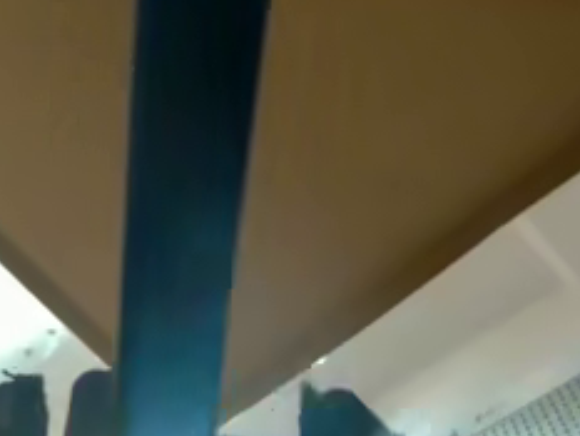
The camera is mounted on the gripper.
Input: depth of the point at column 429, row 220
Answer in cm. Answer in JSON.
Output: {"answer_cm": 104.6}
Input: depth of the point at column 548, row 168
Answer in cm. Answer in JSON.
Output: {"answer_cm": 102.2}
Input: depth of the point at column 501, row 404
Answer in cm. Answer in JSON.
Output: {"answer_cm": 312.4}
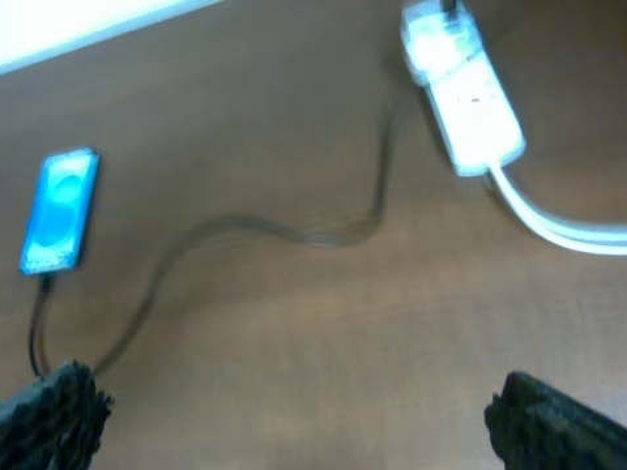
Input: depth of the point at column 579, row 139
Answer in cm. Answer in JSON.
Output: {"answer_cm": 40.9}
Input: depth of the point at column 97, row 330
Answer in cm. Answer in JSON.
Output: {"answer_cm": 42.6}
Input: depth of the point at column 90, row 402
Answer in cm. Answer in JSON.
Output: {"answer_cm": 9.0}
